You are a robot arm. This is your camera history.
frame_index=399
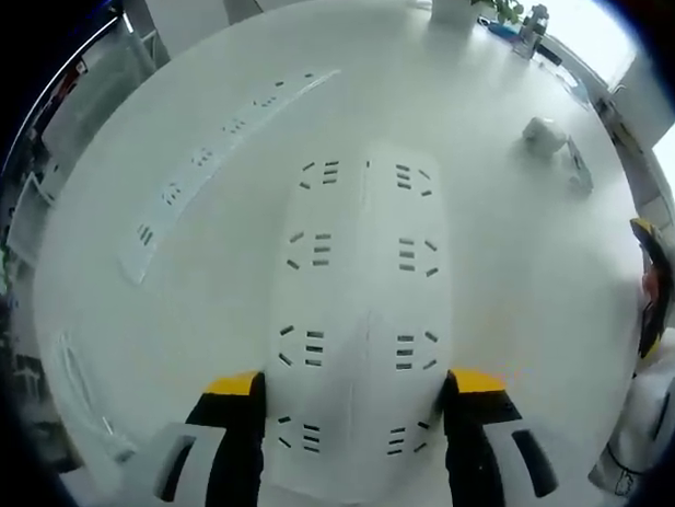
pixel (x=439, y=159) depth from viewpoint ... 160 mm.
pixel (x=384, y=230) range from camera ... 103 mm.
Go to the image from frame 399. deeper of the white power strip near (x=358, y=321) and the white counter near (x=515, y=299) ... The white counter.
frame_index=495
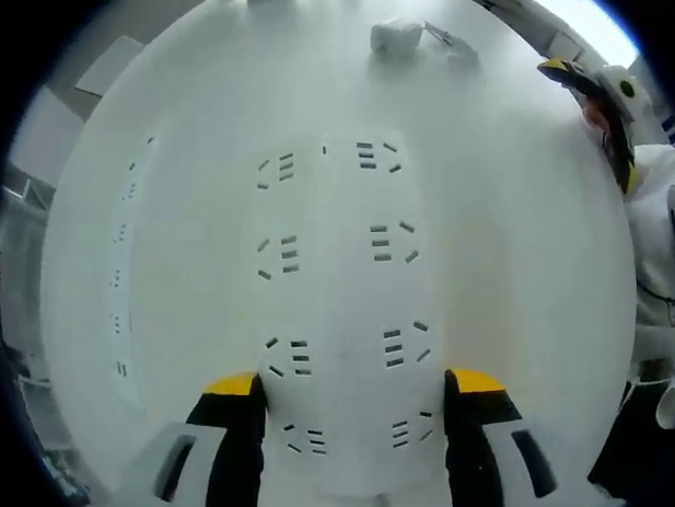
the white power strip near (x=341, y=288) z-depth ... 91 mm.
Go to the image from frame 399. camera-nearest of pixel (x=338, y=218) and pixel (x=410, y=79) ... Pixel (x=338, y=218).
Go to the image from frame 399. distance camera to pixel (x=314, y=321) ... 93 mm.
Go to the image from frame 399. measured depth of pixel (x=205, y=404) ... 68 mm.
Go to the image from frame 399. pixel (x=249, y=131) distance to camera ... 177 mm.
